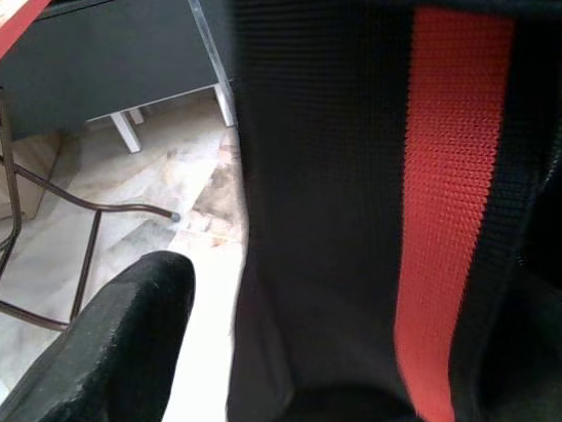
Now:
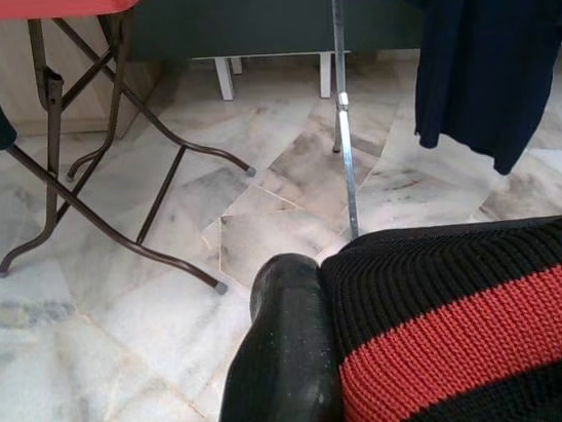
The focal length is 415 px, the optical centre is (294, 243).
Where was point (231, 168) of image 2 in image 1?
[155, 220]
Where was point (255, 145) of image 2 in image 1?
[174, 189]
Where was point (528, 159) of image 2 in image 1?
hidden
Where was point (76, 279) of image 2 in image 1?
[16, 379]
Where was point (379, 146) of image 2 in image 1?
hidden
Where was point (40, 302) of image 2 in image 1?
out of view
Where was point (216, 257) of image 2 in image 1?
hidden
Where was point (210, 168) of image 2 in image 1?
[134, 225]
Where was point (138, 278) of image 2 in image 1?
hidden
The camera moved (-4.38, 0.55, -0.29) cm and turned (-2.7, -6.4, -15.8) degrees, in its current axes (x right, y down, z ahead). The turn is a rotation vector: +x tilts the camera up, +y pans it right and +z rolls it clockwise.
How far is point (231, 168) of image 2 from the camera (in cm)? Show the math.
Match in image 1: (155, 220)
Lens distortion: small
With the camera's turn undone = (155, 220) rotated by (2.7, 6.4, 15.8) degrees = (217, 172)
Disparity in x = 217 − 231 = -14 px
Pixels from centre = 217 − 294 = -77 px
Depth = (focal length × move right − pixels from centre × move ahead) / disparity = (415 × (-4.38) − (-77) × (-0.29)) / (-14) = (-1817.7 − 22.33) / (-14) = -1840.03 / (-14) = 131.4 cm
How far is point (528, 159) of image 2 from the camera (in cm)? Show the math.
Match in image 1: hidden, so can't triangulate
Estimated depth ≈ 123.2 cm
